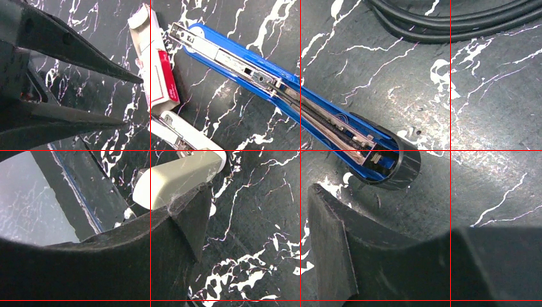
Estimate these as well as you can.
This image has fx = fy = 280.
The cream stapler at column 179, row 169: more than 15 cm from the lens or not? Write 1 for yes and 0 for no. 1
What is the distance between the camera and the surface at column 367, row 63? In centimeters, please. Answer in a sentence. Measured from the camera, the surface at column 367, row 63 is 22.6 cm away.
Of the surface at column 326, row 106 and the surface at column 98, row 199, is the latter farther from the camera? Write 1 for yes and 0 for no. 1
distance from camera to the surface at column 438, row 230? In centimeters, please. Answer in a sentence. The surface at column 438, row 230 sits 20.4 cm from the camera.
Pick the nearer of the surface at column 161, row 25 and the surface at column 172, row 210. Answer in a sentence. Of the surface at column 161, row 25 and the surface at column 172, row 210, the camera is closer to the surface at column 172, row 210.
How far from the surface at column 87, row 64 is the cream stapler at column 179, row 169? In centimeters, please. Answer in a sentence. The distance of the cream stapler at column 179, row 169 from the surface at column 87, row 64 is about 9.8 cm.
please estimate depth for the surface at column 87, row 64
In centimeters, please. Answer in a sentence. The depth of the surface at column 87, row 64 is 19.6 cm.
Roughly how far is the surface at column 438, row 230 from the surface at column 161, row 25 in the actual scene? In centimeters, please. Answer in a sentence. The distance of the surface at column 438, row 230 from the surface at column 161, row 25 is about 36.5 cm.
